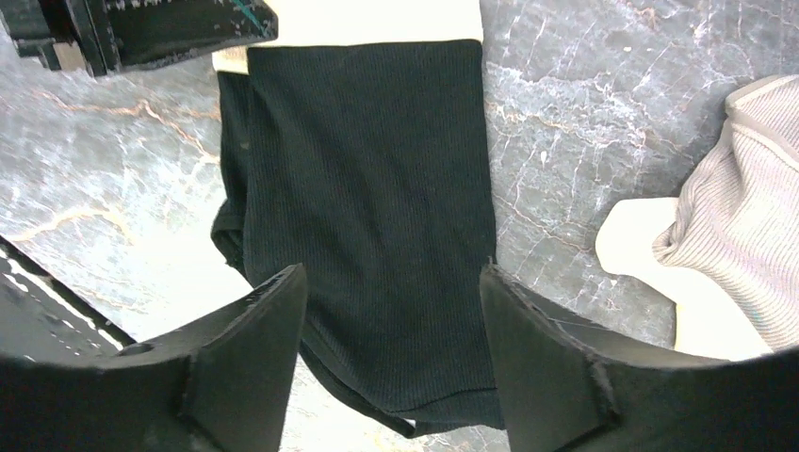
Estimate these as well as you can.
What's the approach distance from the fingertips to the black garment at [356, 176]? Tell me briefly. -> It's 77 millimeters.
sideways move needed to align with the beige garment at [730, 239]? Tell me briefly. -> 146 millimeters right.
Tell me if the black garment at [356, 176] is further right than the fingers. -> no
